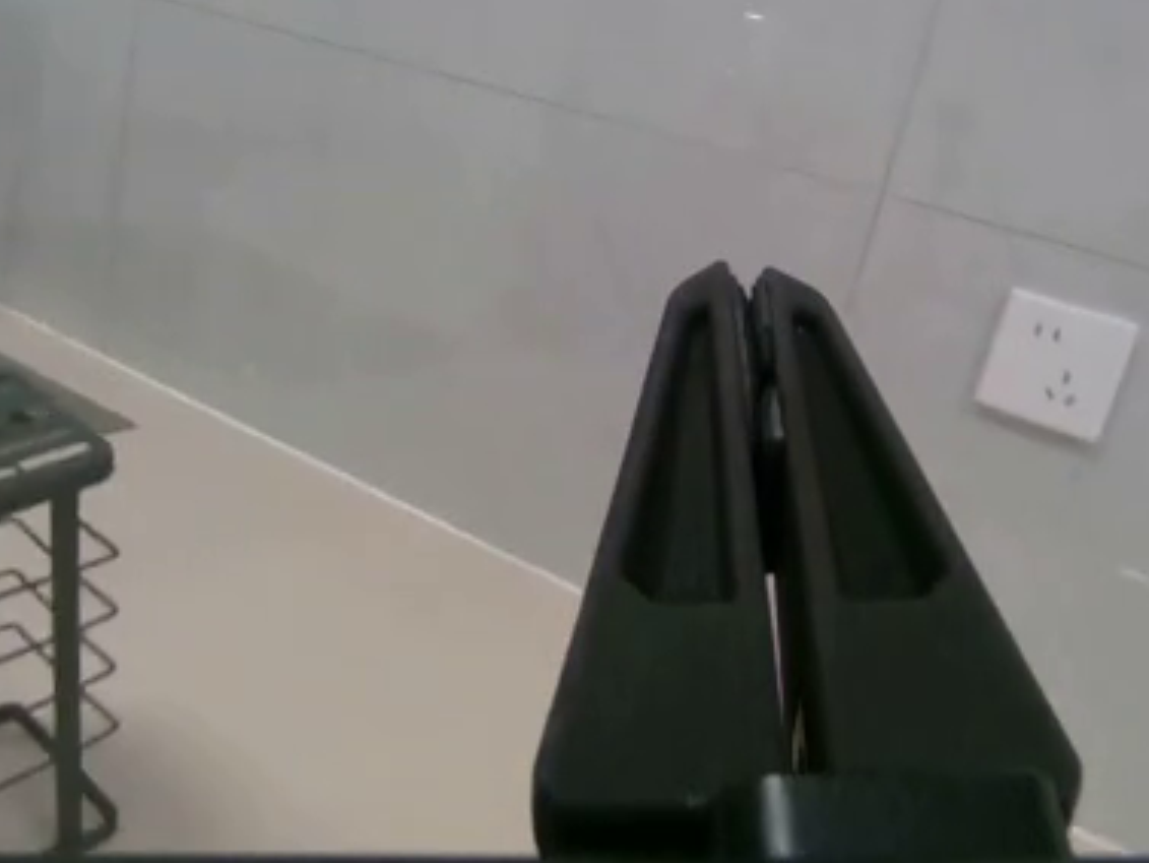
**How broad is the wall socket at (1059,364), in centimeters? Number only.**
9.1

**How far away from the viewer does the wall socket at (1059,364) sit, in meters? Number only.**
0.678

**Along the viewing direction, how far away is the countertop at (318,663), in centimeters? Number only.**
59.8

